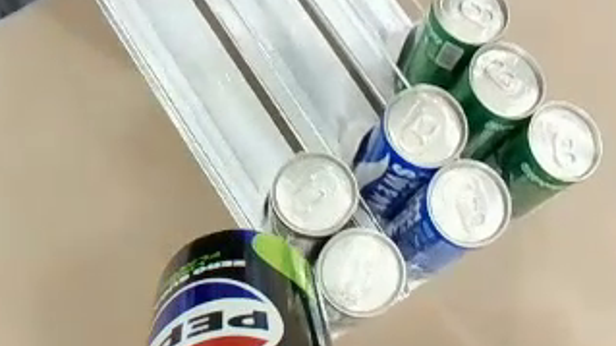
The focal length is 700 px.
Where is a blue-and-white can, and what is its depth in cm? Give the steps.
Location: (420, 132)
Edge pixels: (380, 122), (431, 174)
Apparent size = sqrt((431 - 380)^2 + (174 - 122)^2) = 73 px
Real size: about 4.3 cm
Distance from the camera = focal length * real size / apparent size = 700 * 4.3 / 73 = 41.2 cm
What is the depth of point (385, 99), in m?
0.543
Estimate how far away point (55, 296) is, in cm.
52.0
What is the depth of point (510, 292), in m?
0.524
